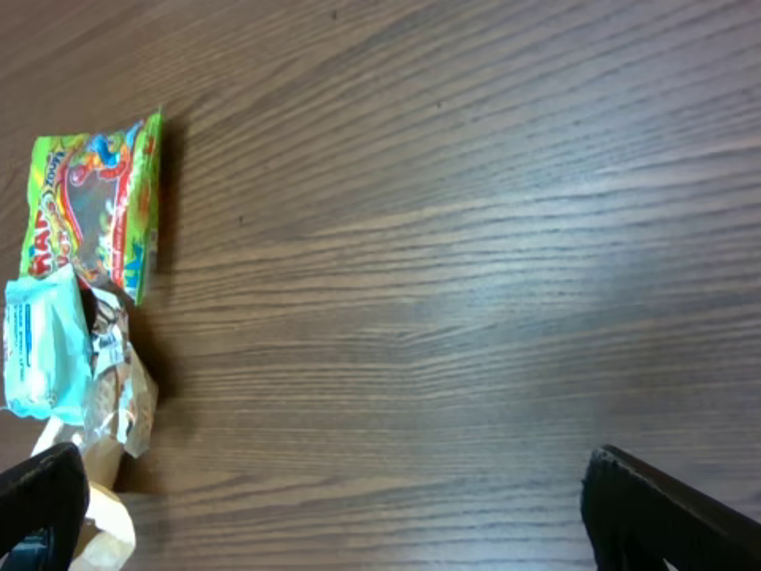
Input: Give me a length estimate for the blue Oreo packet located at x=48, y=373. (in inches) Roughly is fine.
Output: about 5 in
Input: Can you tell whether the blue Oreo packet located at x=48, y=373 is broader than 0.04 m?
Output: yes
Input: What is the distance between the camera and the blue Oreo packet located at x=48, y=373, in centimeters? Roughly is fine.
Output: about 40 cm
